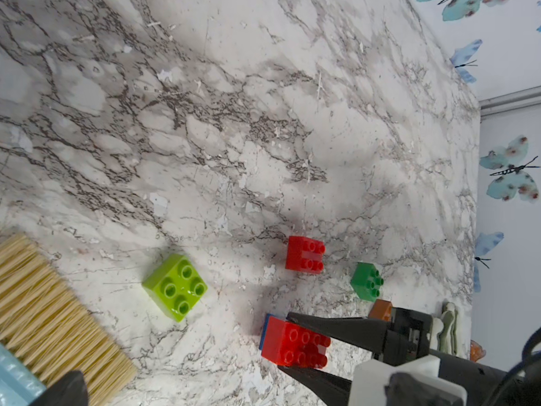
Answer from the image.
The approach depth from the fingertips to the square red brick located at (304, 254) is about 7 inches.
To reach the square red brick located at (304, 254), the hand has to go right.
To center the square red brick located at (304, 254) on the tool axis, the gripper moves 3 inches right and 3 inches down.
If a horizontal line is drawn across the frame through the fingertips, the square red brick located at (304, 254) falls above it.
